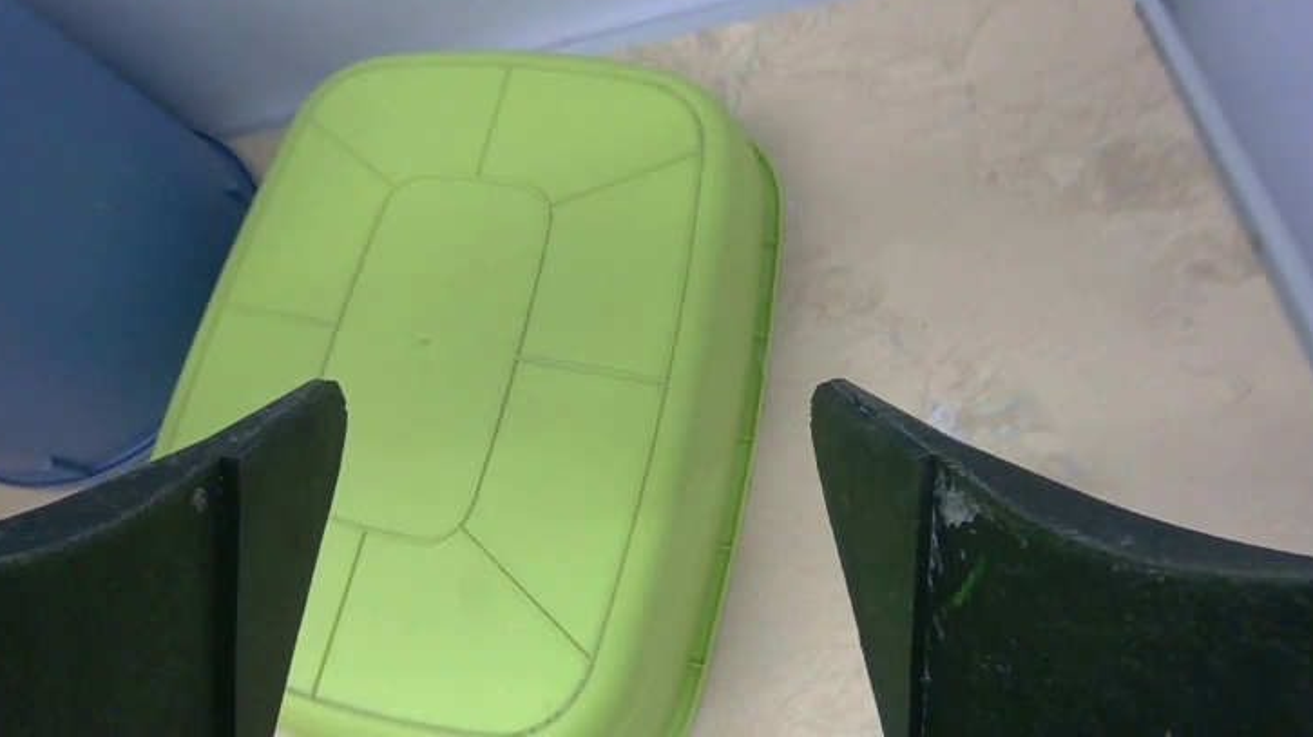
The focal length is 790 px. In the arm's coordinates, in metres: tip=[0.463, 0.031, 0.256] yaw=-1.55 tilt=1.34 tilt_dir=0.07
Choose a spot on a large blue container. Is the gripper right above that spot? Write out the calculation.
Large blue container: at (24, 212)
Where the gripper would land: (680, 537)
Gap right in the image ≈ -0.254 m
Gap up in the image ≈ 0.126 m
Image right, in the arm's axes = (cos(yaw), sin(yaw)) = (cos(-1.55), sin(-1.55)) = (0.021, -1.000)
Image up, in the arm's axes = (-sin(yaw), cos(yaw)) = (1.000, 0.021)
Move = gap right · image right + gap up · image up = -0.254 · (0.021, -1.000) + 0.126 · (1.000, 0.021) = (0.121, 0.257) m
New position = tip + move = (0.463, 0.031) + (0.121, 0.257) = (0.584, 0.288) m
Distance to move = √(0.121² + 0.257²) = 0.284 m
Lined up (within 0.02 m)? 0.284 ≥ 0.02, so no
